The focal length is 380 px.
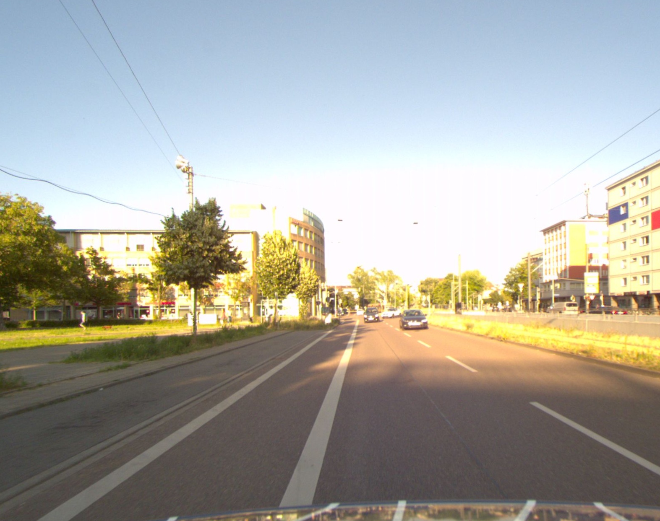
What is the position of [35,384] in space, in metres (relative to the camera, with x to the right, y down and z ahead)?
(-6.19, 2.79, 9.37)

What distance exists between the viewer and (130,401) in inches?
310

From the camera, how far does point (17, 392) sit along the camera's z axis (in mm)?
8408

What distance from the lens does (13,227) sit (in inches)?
1818

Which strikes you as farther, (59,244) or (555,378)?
(59,244)

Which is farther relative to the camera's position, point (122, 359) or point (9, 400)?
point (122, 359)

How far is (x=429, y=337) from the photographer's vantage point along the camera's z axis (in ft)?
63.9

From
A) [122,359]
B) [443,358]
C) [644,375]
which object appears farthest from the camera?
[122,359]

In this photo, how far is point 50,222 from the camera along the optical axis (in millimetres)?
51547

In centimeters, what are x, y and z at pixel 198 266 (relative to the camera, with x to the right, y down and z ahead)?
(-497, 38, 1661)

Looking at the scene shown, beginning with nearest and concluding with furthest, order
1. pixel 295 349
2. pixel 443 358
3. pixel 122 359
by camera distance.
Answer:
pixel 443 358
pixel 122 359
pixel 295 349

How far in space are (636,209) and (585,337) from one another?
5011 centimetres

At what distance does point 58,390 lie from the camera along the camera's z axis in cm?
875

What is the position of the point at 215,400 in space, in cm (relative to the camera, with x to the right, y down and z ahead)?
(-217, 280, 780)

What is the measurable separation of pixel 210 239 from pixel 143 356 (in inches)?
243

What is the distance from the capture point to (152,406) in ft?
24.3

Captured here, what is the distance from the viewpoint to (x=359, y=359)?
12351 millimetres

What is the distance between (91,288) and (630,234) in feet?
257

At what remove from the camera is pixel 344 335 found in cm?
2380

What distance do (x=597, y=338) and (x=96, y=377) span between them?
16.9 metres

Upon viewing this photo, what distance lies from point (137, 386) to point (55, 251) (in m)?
48.1

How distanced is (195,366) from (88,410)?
5280 mm

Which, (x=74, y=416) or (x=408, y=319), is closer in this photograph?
(x=74, y=416)
